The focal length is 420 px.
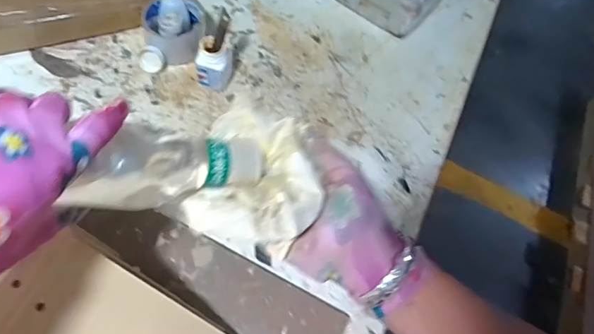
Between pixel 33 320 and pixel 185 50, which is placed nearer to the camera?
pixel 33 320

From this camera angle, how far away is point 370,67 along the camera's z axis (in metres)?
0.617

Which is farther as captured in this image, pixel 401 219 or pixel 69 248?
pixel 401 219

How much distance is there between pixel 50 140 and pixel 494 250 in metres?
1.468

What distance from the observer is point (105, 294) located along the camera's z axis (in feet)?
1.050

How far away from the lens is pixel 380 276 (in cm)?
32.3

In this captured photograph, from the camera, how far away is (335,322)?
1.464 feet

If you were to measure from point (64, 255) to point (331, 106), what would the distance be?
38.5 cm

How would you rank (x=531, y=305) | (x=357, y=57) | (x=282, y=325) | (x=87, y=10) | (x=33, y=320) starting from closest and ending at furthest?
(x=33, y=320) → (x=282, y=325) → (x=87, y=10) → (x=357, y=57) → (x=531, y=305)

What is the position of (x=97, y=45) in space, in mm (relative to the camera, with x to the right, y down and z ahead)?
(-291, -176, 567)

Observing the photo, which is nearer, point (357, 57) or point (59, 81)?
point (59, 81)

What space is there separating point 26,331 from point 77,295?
3.9cm

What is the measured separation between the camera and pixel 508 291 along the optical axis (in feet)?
4.667

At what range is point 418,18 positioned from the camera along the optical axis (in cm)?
62.1

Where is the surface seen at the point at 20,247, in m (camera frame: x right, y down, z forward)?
(-0.153, 0.045, 0.219)

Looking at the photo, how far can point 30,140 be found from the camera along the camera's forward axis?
0.219 m

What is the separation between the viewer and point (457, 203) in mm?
1518

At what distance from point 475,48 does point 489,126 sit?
103.4cm

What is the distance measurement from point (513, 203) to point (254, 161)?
1.482 m

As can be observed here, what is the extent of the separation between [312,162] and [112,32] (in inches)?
16.54

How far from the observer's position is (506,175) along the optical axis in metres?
1.596

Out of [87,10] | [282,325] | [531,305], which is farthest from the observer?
[531,305]

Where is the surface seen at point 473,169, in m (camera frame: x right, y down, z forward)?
(0.650, 0.002, 1.659)
